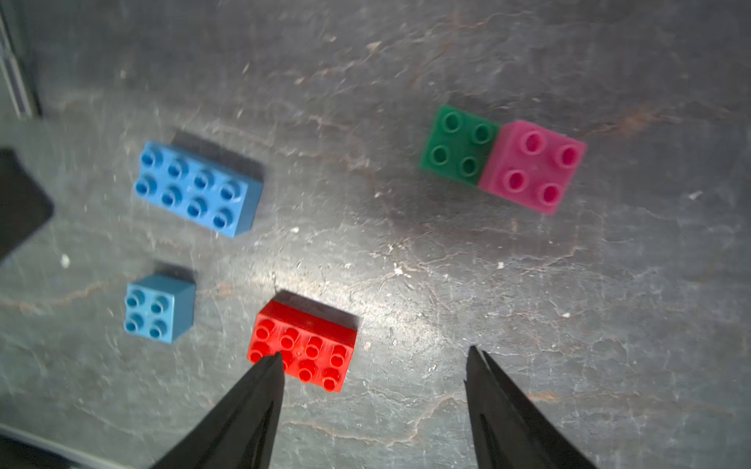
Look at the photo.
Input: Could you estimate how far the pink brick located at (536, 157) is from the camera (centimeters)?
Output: around 11.8 centimeters
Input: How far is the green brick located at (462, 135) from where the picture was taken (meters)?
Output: around 0.137 meters
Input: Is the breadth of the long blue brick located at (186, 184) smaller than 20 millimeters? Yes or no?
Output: no
